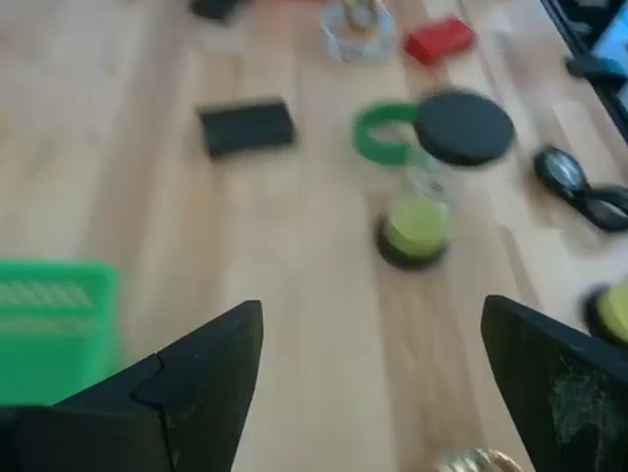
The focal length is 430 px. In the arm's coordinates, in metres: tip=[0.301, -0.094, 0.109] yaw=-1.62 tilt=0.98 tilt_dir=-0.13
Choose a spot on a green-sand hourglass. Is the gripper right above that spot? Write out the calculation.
Green-sand hourglass: pixel (422, 197)
Going straight down, the gripper lands at: (331, 424)
Offset right in the image ≈ 0.046 m
Offset up in the image ≈ 0.110 m
Image right, in the arm's axes = (cos(yaw), sin(yaw)) = (cos(-1.62), sin(-1.62)) = (-0.049, -0.999)
Image up, in the arm's axes = (-sin(yaw), cos(yaw)) = (0.999, -0.049)
Move = offset right · image right + offset up · image up = 0.046 · (-0.049, -0.999) + 0.110 · (0.999, -0.049) = (0.108, -0.051) m
Target = tip + move = (0.301, -0.094) + (0.108, -0.051) = (0.409, -0.145) m
Distance to move = √(0.108² + (-0.051)²) = 0.119 m
Lined up (within 0.02 m)? 0.119 ≥ 0.02, so no
